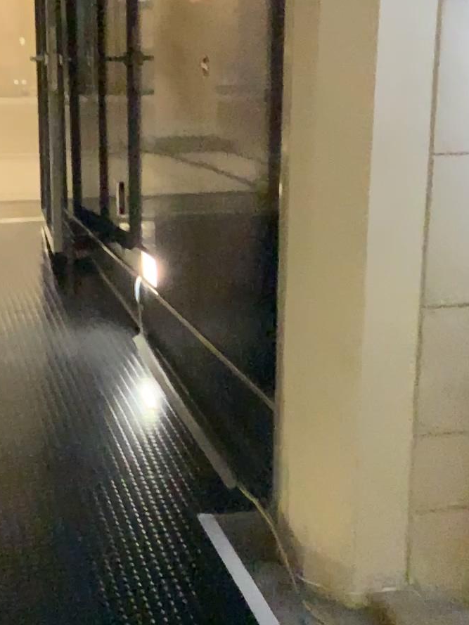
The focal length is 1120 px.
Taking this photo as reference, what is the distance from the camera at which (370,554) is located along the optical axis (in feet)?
10.5

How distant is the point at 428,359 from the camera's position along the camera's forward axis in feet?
10.1

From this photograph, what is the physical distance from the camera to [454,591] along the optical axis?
3.22m

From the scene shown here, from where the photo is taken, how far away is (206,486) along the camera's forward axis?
3.63m

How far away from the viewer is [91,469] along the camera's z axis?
3660mm

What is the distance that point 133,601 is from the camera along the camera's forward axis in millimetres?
2876

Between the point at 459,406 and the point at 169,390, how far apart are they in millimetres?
1537

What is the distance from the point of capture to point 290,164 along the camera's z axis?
3011 mm

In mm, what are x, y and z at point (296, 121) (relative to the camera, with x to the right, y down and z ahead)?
(161, -499, 2960)

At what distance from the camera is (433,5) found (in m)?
2.83

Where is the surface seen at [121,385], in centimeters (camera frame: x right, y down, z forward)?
(-45, 29, 448)

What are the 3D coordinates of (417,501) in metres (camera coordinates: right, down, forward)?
(0.51, 0.53, 3.17)

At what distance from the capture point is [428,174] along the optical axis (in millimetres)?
2956
